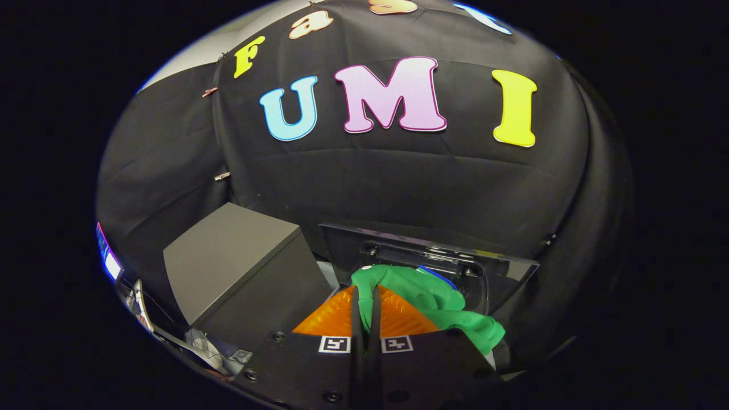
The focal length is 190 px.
Question: Given 0.03 m, is the square black-and-white marker near (334, 344) nearer the camera than that?
Answer: No.

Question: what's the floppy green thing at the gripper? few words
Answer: a piece of green fabric

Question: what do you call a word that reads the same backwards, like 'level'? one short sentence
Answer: It's called a palindrome.

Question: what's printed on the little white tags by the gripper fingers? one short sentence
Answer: Each tag has a blocky black-and-white square pattern, like a fiducial marker.

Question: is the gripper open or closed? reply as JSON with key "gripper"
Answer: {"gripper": "closed"}

